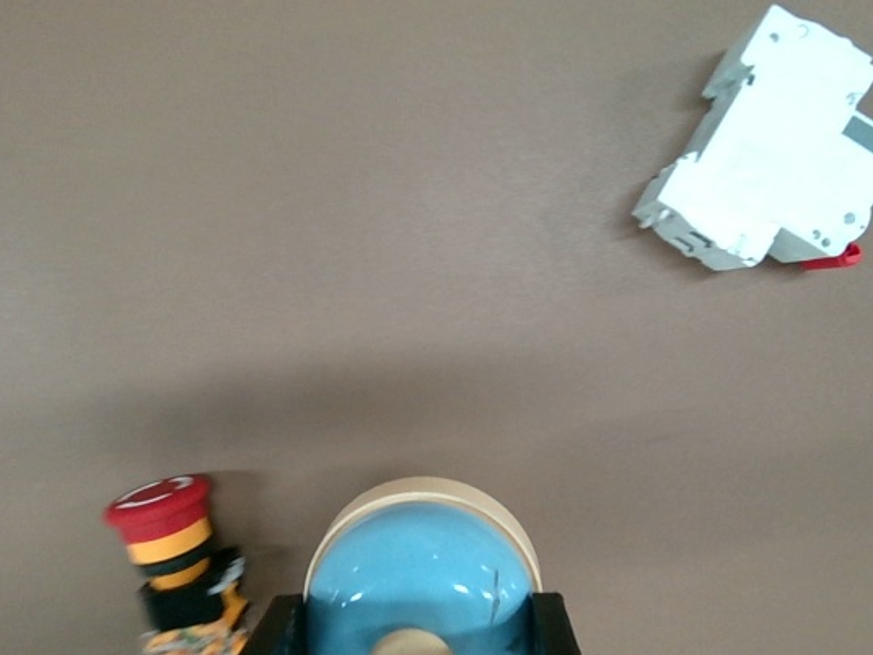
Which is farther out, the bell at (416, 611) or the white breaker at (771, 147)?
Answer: white breaker
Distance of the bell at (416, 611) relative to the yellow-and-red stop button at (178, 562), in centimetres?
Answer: 14.1
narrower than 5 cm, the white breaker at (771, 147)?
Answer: no
